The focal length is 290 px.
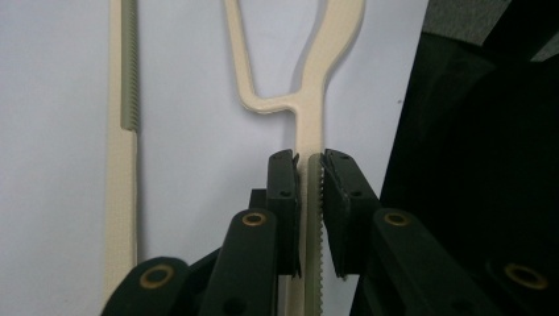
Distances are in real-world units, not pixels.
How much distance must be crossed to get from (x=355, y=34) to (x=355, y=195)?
85 mm

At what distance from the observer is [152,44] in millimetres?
138

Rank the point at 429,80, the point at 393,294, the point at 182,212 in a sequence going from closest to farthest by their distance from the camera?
1. the point at 393,294
2. the point at 182,212
3. the point at 429,80

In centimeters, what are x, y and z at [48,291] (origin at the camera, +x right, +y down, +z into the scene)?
(-8.8, 5.0, 10.7)

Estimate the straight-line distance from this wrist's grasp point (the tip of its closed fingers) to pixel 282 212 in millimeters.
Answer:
40

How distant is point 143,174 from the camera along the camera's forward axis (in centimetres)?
11.6

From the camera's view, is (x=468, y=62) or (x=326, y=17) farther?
(x=468, y=62)

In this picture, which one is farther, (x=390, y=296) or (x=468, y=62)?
(x=468, y=62)

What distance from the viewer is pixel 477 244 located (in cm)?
14.7

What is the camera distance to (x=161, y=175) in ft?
0.39

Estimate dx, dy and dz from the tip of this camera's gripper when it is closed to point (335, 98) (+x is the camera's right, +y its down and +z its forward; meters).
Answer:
(0.015, -0.034, 0.012)

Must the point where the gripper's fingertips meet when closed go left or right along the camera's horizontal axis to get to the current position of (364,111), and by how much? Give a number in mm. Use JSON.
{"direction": "right", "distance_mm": 28}

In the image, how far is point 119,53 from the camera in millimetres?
135

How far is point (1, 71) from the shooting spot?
134mm

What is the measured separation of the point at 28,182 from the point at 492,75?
0.979ft

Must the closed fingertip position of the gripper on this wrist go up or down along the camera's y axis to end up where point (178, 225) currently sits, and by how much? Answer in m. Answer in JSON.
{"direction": "down", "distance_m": 0.020}

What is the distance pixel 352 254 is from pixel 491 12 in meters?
1.17

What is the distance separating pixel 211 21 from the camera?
0.465 ft

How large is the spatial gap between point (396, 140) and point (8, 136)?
22.9cm

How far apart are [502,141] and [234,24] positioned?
157 mm

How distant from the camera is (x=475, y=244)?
14.9cm

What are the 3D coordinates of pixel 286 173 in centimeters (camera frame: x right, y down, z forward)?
(0.2, 0.5, 8.7)

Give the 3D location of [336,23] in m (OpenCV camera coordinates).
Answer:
(0.025, -0.060, 0.125)

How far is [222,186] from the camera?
119mm

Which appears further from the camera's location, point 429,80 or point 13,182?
point 429,80

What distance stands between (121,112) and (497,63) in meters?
0.30

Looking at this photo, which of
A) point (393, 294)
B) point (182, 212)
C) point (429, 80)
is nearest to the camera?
point (393, 294)
